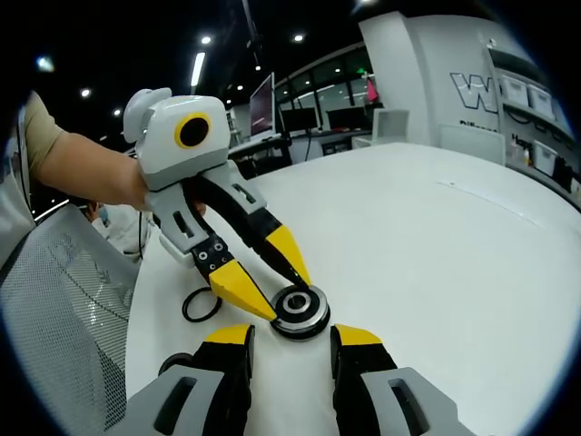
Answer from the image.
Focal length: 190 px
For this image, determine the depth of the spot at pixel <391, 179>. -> 35.9 centimetres.
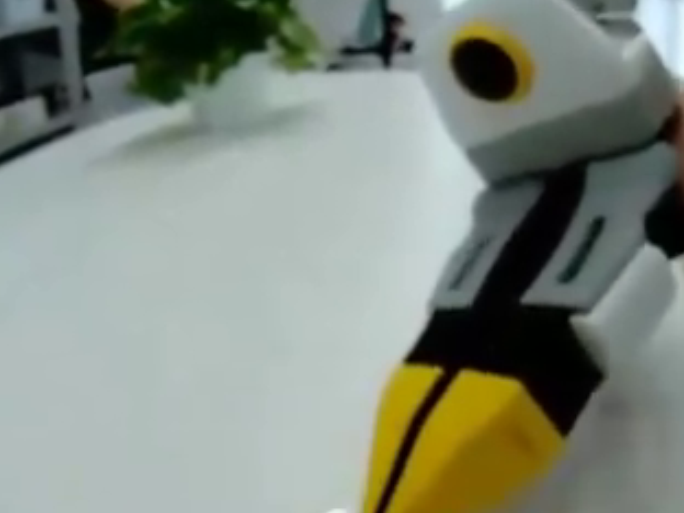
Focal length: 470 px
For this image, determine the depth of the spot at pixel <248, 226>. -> 36.7 centimetres.
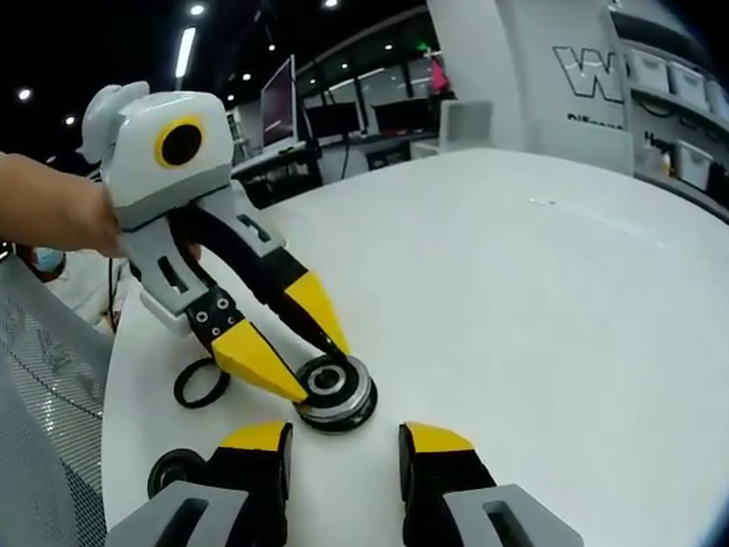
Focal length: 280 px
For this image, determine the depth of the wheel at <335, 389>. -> 12.3 centimetres.
